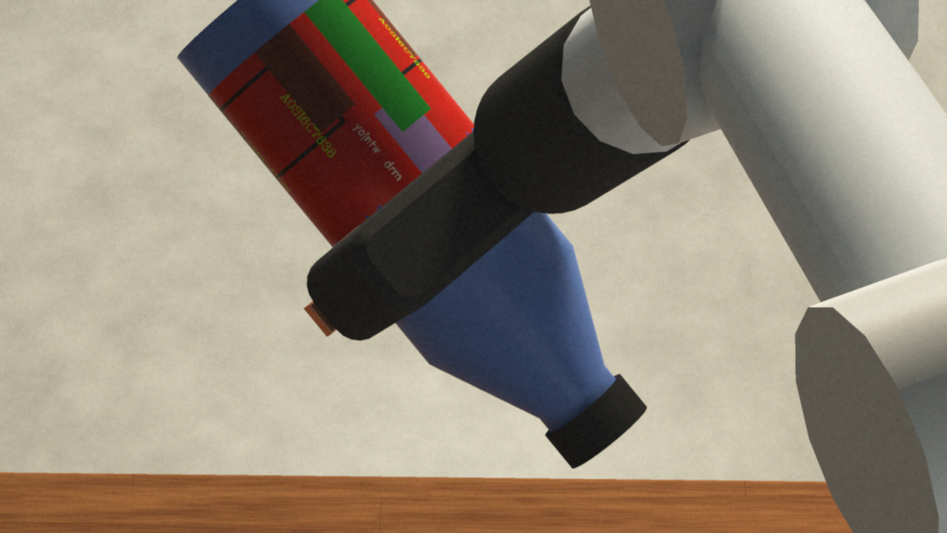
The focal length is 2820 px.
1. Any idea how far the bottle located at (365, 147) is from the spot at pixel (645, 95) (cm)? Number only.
21
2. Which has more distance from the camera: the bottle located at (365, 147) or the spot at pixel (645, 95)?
bottle located at (365, 147)
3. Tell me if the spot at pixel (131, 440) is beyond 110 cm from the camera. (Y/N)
Y
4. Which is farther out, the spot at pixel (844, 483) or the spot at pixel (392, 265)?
spot at pixel (392, 265)
